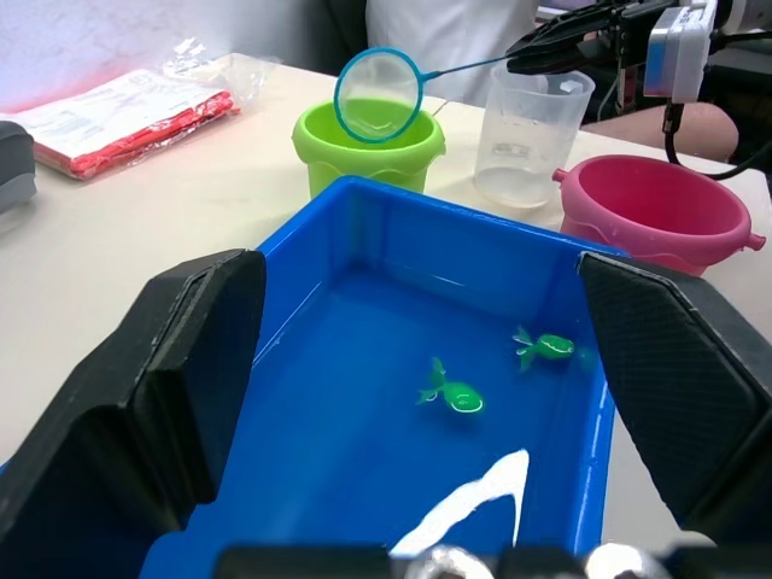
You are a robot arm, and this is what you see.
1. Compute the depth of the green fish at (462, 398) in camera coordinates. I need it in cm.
24.7 centimeters
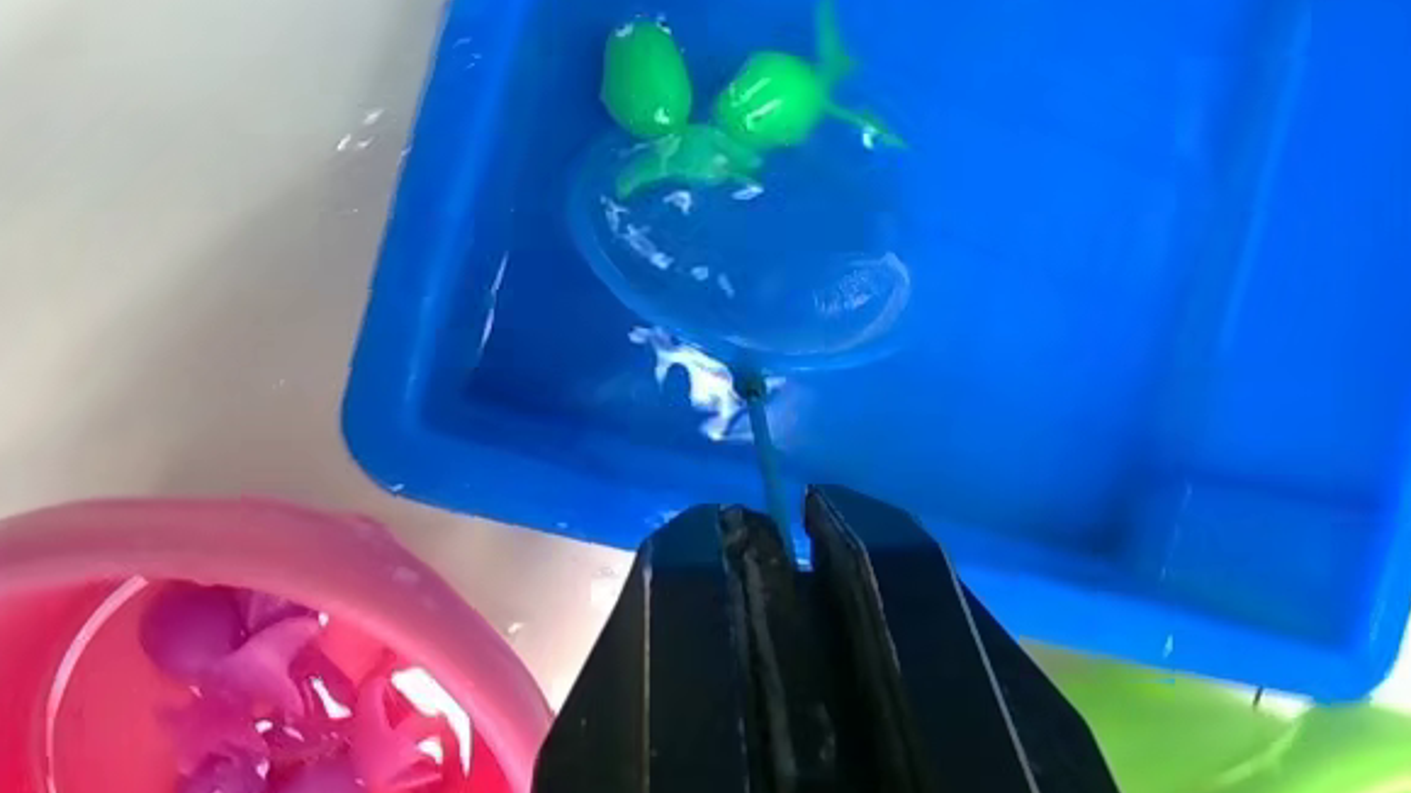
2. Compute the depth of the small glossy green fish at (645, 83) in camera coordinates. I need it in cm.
17.8 centimeters
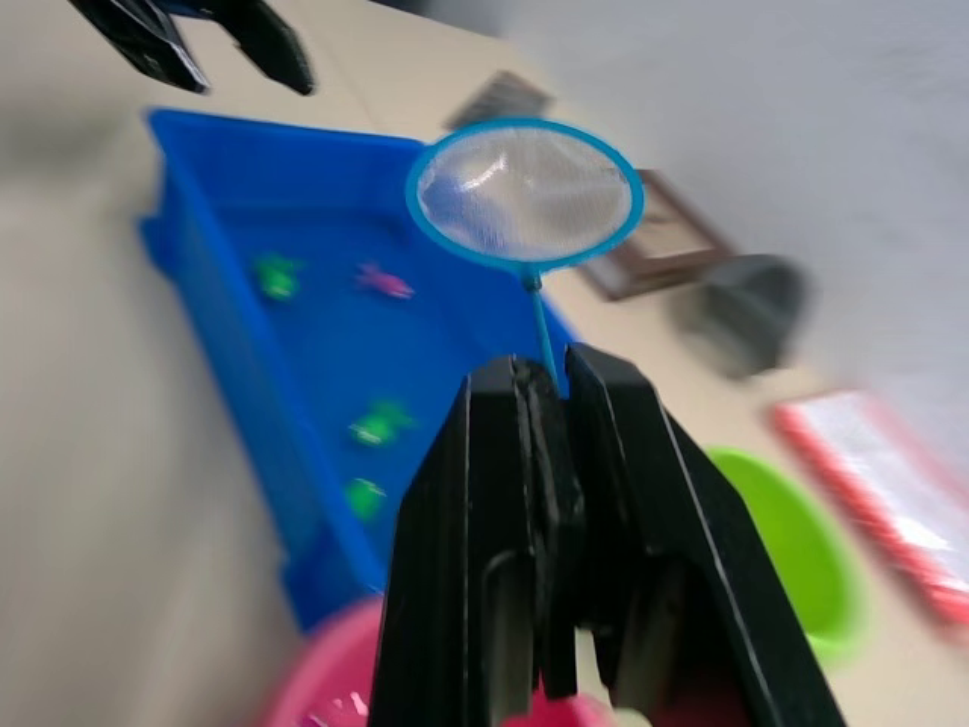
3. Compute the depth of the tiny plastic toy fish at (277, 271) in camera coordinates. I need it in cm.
34.1 centimeters
